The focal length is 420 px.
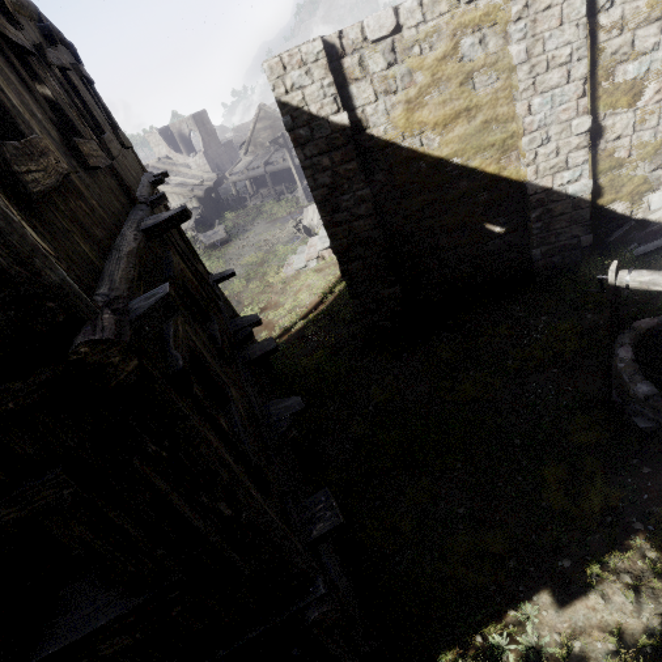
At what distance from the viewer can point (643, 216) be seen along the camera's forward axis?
980 cm

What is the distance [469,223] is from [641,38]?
14.7 feet

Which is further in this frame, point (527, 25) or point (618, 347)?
point (527, 25)

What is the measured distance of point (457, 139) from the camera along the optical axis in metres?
9.40

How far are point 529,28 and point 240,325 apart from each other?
778 cm

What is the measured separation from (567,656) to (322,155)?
9.49m

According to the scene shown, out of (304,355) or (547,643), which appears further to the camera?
(304,355)

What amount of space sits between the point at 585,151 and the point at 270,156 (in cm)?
2876

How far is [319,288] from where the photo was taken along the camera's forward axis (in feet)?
59.7

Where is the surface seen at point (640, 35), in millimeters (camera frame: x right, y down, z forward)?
(5933, -5653, 8235)

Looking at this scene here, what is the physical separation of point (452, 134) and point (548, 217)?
3.01m

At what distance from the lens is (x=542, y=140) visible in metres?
9.02

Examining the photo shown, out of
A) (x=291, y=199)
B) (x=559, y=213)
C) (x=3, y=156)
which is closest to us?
(x=3, y=156)

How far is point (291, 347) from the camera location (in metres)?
14.9

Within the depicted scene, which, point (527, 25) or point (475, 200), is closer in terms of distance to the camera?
point (527, 25)

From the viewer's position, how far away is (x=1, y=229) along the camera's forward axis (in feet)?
6.29

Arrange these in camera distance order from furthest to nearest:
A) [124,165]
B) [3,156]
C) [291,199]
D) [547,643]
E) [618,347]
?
[291,199] → [124,165] → [618,347] → [547,643] → [3,156]

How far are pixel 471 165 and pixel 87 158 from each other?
804cm

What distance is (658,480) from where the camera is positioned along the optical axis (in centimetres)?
524

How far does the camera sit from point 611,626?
418 cm

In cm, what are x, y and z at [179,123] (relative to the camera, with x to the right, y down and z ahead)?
(-1947, -2665, 5546)

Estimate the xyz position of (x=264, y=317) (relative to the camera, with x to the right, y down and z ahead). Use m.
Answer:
(-2.97, -0.61, 18.84)

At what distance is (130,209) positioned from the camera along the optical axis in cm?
565
